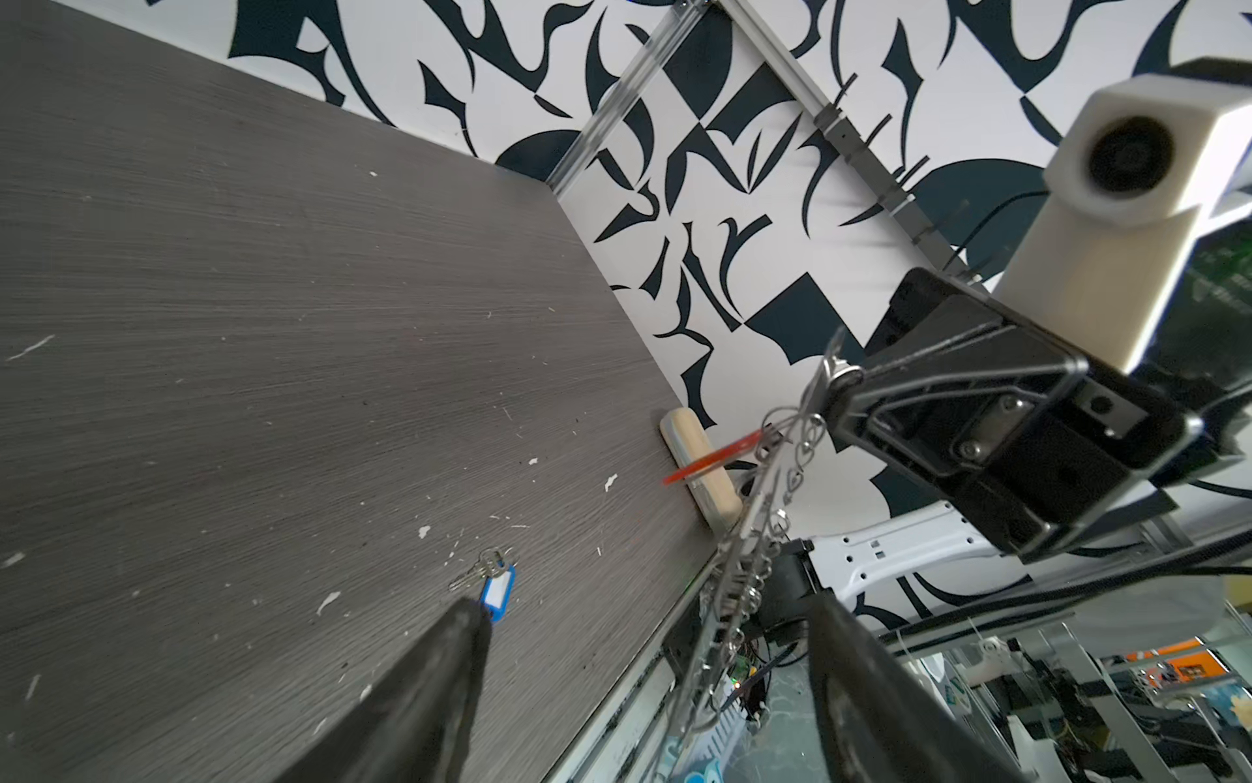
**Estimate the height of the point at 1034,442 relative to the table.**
35.9 centimetres

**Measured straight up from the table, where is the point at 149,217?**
0.0 centimetres

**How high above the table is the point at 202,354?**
0.0 centimetres

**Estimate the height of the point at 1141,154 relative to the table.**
42.1 centimetres

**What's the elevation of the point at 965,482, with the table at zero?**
33.4 centimetres

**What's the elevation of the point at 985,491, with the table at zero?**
33.7 centimetres

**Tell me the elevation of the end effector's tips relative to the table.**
27.6 centimetres

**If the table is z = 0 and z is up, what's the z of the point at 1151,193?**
41.7 centimetres

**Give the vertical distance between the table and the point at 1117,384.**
38.9 centimetres

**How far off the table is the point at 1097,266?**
40.5 centimetres

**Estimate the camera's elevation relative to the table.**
34.9 centimetres

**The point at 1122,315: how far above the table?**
40.2 centimetres

